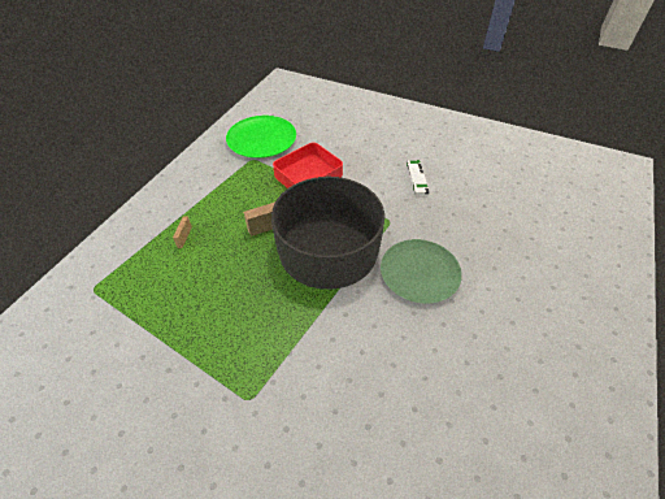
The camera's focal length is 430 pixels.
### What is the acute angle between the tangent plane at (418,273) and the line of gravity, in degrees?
90

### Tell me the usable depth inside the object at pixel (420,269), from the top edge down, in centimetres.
0.8

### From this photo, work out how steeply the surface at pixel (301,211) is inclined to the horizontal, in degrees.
85

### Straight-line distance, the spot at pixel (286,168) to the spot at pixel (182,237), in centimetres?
27.5

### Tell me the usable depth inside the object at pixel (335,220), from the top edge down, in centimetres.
8.9

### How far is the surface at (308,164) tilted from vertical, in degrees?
88

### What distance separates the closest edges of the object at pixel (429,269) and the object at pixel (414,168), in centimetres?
12.5

